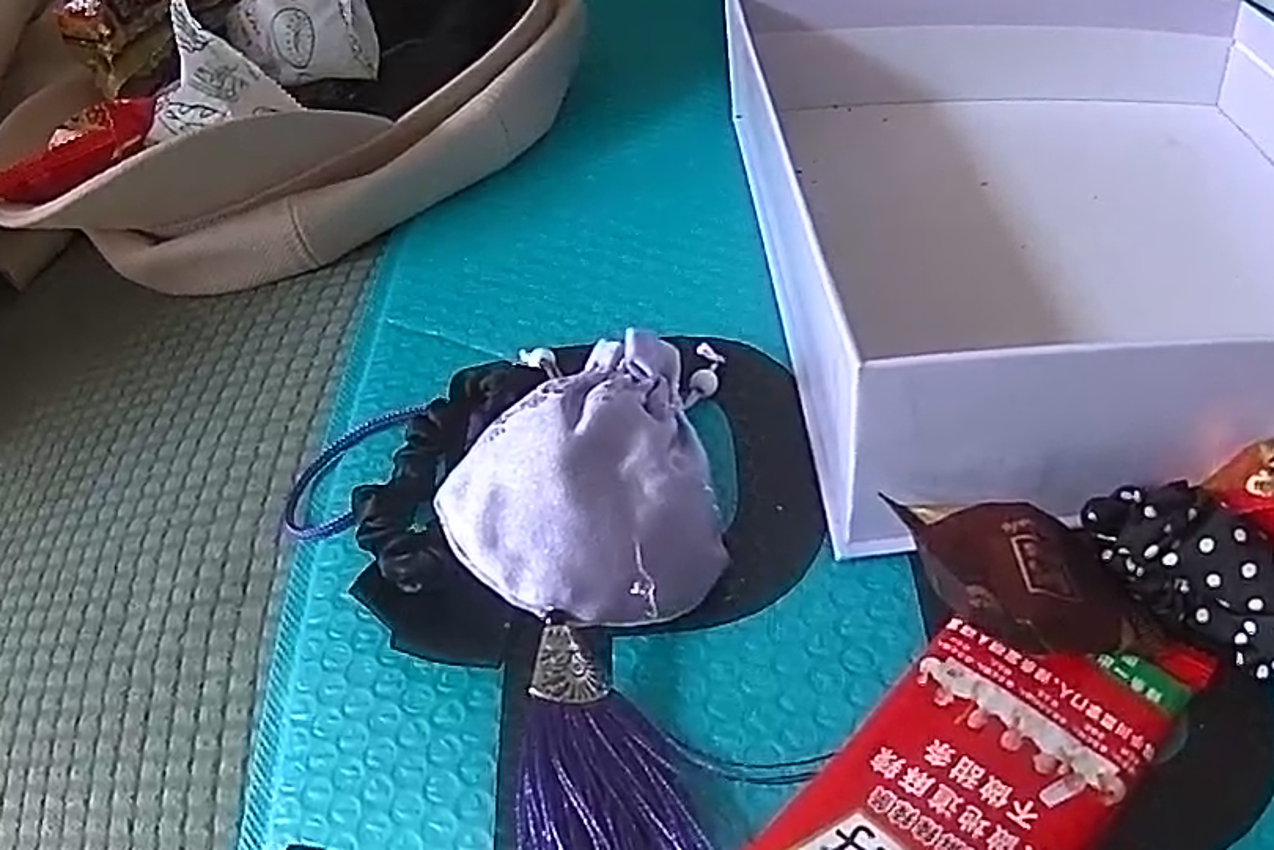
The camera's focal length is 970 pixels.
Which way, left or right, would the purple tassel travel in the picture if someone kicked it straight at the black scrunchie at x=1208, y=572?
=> right
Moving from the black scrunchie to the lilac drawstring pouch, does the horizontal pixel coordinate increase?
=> no
